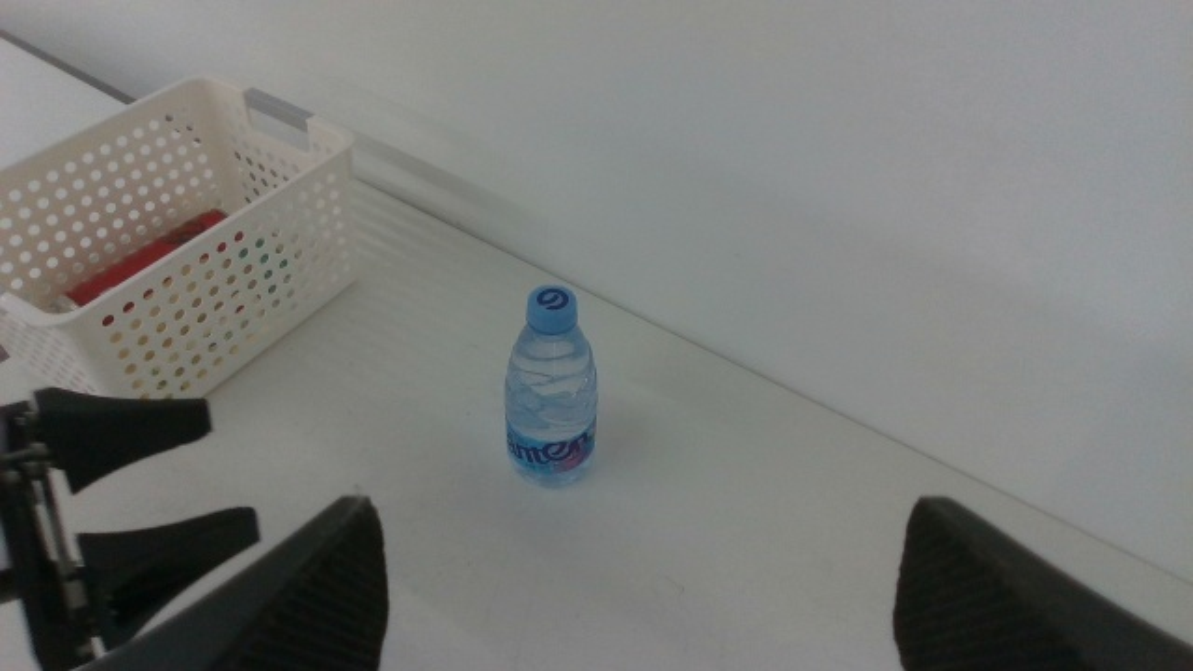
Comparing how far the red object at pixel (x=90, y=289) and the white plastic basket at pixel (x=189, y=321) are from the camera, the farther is the red object.
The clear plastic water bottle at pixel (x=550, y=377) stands 169 mm high.
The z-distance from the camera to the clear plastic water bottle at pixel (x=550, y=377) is 541 mm.
